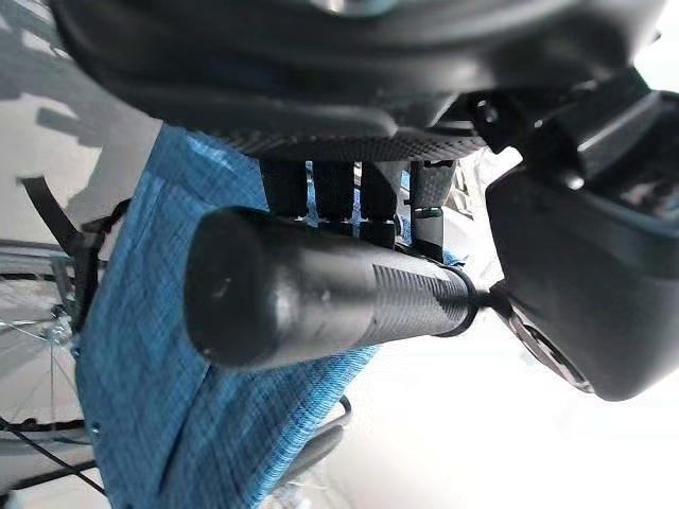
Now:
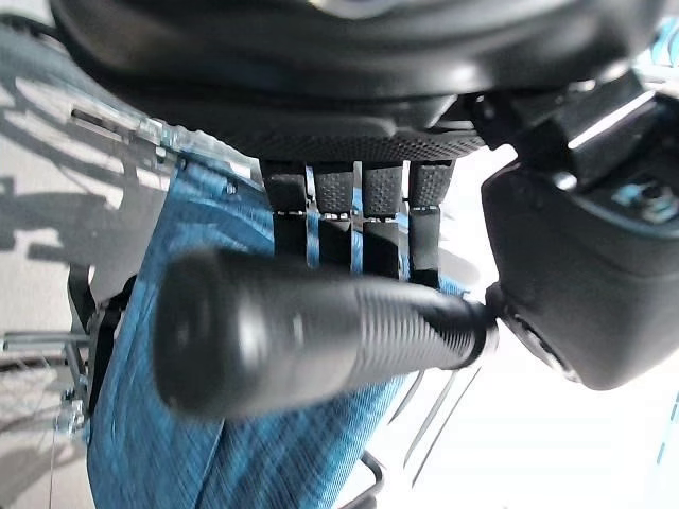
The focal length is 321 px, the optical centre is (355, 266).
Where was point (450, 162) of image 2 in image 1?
on the gripper
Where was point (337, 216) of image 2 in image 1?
moved
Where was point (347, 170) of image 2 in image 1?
on the gripper
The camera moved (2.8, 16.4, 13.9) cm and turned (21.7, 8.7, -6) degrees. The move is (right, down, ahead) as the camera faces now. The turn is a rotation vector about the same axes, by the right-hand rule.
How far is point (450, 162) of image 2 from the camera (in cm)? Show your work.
Match in image 1: it moves with the camera, so can't triangulate
Depth by eye ~ 11.5 cm
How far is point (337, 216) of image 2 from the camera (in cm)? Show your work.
Match in image 1: it moved, so can't triangulate
Depth by eye ~ 13.5 cm
